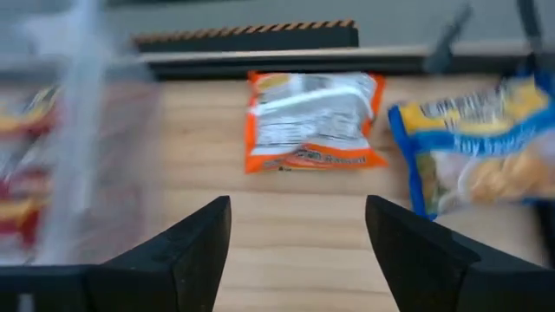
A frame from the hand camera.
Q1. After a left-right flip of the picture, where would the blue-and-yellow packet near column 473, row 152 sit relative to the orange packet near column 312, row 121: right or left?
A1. left

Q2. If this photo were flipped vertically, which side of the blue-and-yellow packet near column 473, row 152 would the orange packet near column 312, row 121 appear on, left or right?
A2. left

